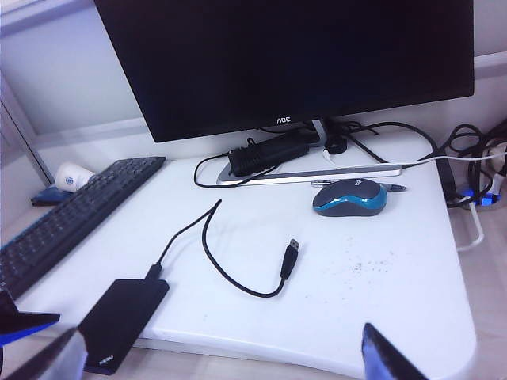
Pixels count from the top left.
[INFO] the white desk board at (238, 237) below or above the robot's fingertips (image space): Above.
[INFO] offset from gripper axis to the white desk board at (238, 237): Left 0.026 meters; down 0.238 meters.
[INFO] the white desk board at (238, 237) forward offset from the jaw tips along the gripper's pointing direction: 0.328 meters.
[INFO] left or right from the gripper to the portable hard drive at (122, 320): Left.
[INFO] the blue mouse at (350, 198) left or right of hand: Right.
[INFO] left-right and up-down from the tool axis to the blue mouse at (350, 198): Right 0.120 meters; down 0.168 meters.
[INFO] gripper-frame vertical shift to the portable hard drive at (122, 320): Down 0.250 meters.
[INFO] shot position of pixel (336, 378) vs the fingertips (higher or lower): Lower.
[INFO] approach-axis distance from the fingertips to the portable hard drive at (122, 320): 0.199 meters.
